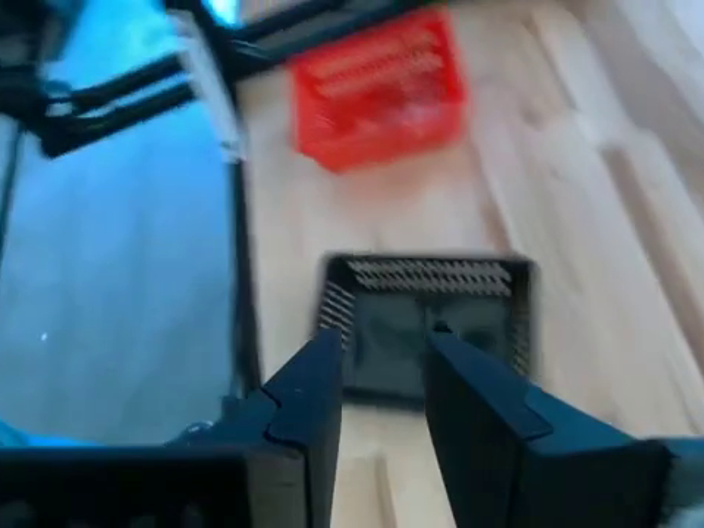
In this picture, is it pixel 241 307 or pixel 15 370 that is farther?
pixel 15 370

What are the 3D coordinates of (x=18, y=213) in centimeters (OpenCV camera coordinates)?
(-129.1, -19.6, 179.0)

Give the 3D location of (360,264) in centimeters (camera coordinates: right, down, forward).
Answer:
(0.6, 0.1, 37.1)

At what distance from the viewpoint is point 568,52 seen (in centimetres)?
43.1

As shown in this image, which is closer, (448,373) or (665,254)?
(448,373)

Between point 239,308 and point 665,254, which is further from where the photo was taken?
point 239,308

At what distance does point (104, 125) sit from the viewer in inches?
22.78

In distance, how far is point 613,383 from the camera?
1.072 feet

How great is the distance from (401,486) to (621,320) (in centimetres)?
19.5

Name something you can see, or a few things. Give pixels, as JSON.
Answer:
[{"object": "black basket", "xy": [431, 323]}]

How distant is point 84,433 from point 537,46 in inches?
58.12

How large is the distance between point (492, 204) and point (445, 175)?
5.0 cm

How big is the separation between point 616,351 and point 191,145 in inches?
62.41

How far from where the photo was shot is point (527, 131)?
414 millimetres

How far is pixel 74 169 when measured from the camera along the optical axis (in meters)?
1.788

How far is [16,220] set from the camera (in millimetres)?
1778

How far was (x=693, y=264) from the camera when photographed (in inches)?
13.36

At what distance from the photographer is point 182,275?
1457 millimetres
